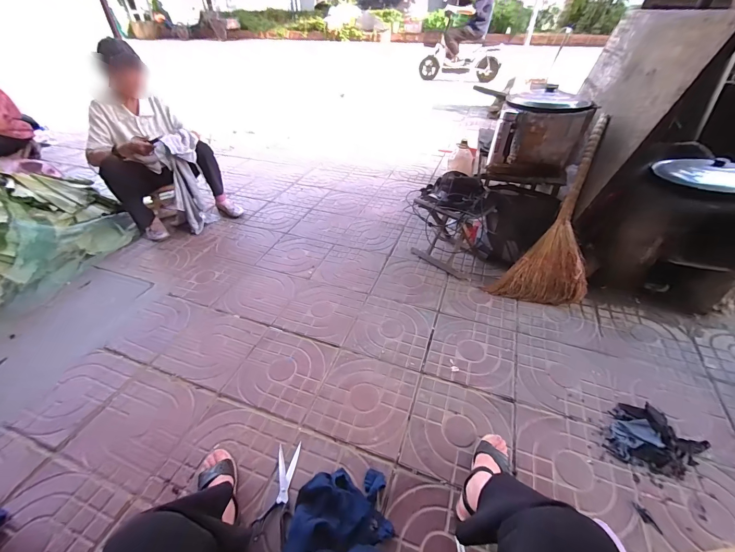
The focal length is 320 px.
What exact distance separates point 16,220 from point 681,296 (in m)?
2.80

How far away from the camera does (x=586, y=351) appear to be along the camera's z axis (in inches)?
47.30

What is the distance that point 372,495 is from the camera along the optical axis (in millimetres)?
812

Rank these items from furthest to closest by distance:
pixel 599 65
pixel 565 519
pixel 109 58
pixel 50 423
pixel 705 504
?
pixel 599 65, pixel 109 58, pixel 50 423, pixel 705 504, pixel 565 519

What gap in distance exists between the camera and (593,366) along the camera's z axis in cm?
115.2

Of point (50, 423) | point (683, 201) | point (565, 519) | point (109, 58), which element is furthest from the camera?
point (109, 58)

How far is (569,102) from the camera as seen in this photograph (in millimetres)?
1302

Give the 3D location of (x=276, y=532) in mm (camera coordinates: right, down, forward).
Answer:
(-219, 617, 764)

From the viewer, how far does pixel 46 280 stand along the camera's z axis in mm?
1359

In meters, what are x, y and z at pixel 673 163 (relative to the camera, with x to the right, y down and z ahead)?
(1.305, -0.479, 1.353)

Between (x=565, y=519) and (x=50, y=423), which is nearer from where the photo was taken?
(x=565, y=519)

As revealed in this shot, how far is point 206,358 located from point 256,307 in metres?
0.28

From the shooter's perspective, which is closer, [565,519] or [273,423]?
[565,519]

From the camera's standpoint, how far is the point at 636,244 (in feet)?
4.24

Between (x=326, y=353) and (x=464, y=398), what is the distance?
1.630 feet

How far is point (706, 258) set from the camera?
1.20 meters

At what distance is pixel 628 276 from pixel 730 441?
648 mm

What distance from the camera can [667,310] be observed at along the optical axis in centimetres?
132.3

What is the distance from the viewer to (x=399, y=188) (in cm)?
223.3

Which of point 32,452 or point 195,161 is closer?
point 32,452

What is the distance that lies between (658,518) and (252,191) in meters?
2.34

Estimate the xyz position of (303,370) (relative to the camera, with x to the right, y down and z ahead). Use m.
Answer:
(-0.223, 0.326, 1.101)

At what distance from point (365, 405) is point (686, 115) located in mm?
1780
